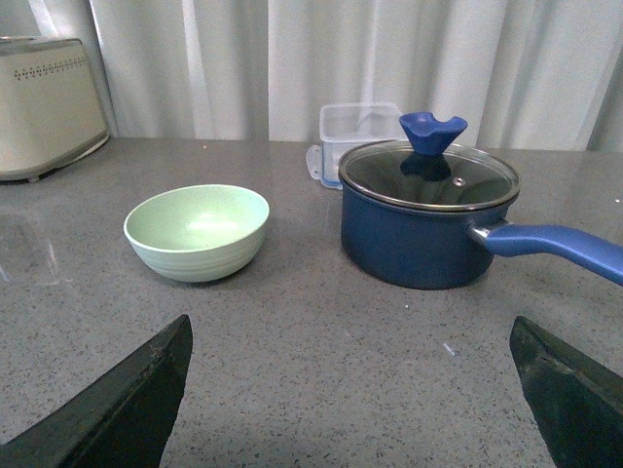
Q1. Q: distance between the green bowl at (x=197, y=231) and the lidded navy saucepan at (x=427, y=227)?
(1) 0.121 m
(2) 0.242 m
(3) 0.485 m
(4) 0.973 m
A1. 2

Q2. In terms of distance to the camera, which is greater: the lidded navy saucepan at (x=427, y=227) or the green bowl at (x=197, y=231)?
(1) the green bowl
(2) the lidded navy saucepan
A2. 1

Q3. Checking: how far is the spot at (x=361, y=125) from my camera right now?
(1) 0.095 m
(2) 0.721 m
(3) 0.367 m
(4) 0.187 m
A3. 2

